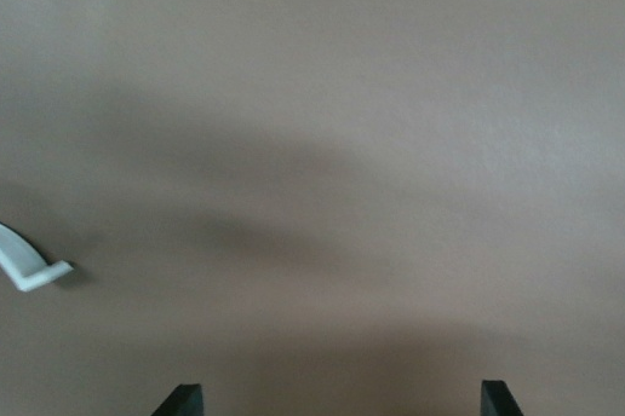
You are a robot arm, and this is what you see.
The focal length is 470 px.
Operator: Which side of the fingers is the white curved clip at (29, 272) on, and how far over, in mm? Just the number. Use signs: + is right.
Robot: -246
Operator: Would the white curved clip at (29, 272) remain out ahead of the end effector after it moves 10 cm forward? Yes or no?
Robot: Yes.
